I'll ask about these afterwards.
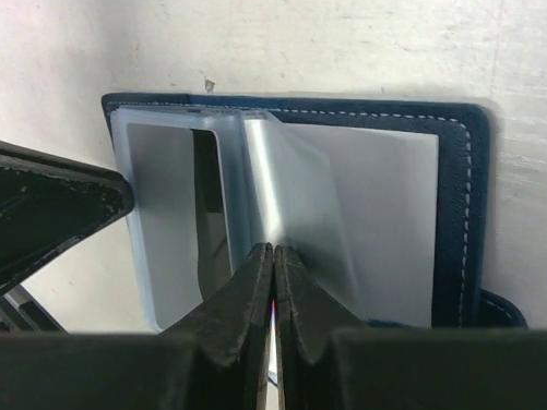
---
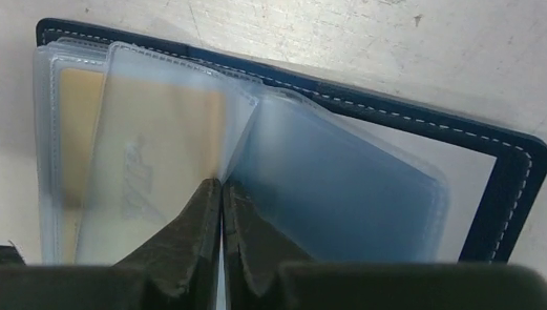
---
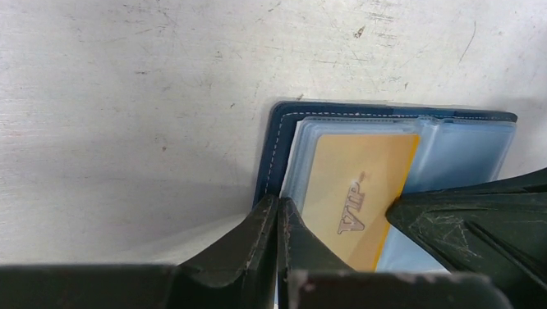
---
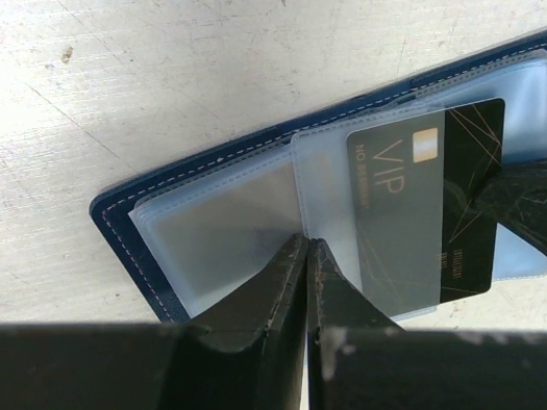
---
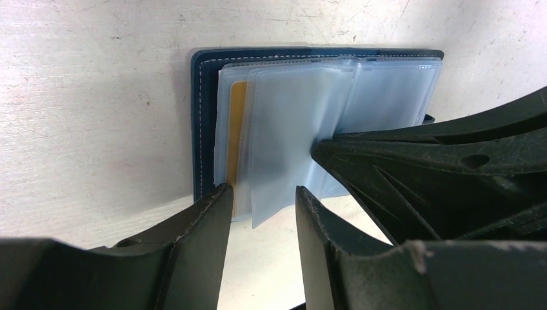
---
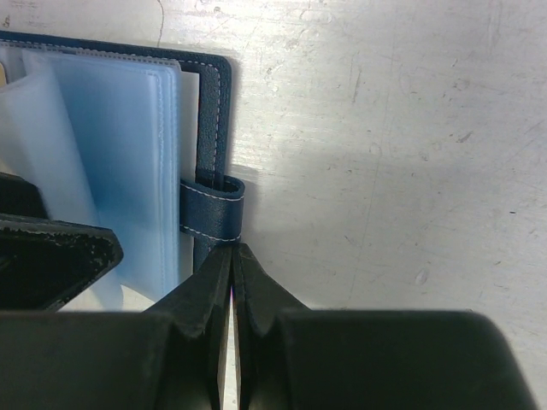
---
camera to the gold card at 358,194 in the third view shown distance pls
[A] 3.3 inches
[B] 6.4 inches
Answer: [B] 6.4 inches
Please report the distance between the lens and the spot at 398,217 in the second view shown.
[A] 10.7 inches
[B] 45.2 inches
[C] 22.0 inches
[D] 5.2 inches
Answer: [D] 5.2 inches
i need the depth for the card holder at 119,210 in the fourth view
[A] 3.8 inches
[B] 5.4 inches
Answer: [B] 5.4 inches
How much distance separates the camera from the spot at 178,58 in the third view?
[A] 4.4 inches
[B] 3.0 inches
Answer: [A] 4.4 inches
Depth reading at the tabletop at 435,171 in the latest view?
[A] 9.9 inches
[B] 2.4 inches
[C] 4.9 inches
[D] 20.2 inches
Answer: [C] 4.9 inches
